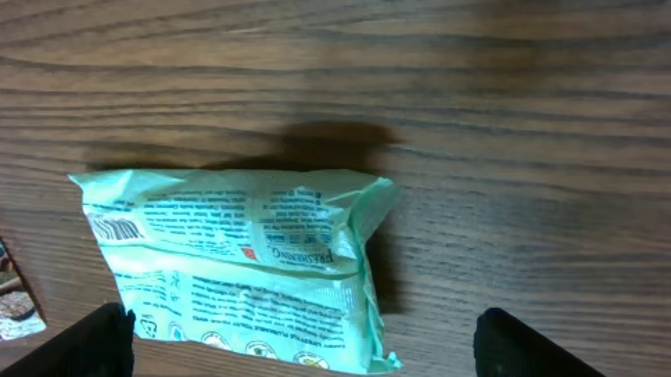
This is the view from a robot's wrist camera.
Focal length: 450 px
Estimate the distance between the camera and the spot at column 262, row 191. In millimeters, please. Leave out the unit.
141
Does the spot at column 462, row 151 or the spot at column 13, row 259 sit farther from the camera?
spot at column 13, row 259
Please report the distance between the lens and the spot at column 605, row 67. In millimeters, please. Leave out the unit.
120
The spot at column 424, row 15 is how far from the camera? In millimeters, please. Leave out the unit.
124
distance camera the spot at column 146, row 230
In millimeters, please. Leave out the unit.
163
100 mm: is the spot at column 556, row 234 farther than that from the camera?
yes
